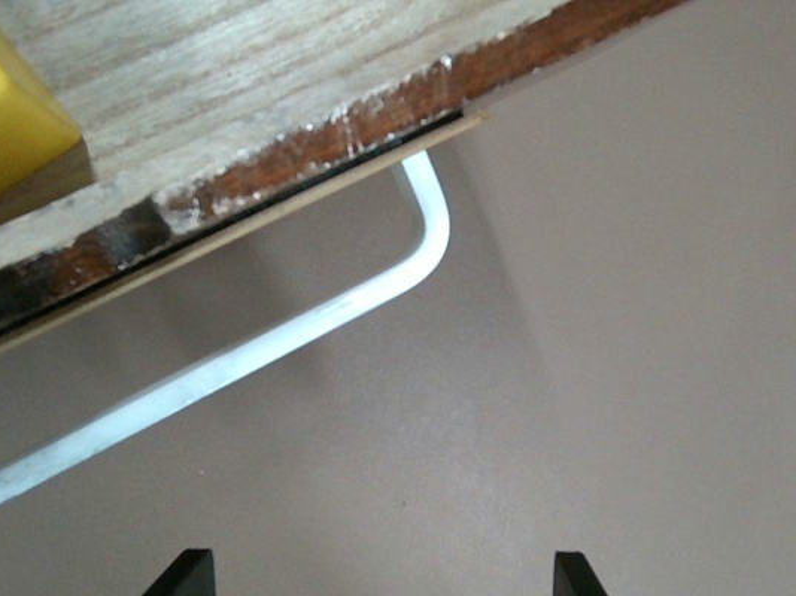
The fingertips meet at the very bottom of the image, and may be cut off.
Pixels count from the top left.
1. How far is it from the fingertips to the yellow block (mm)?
141 millimetres
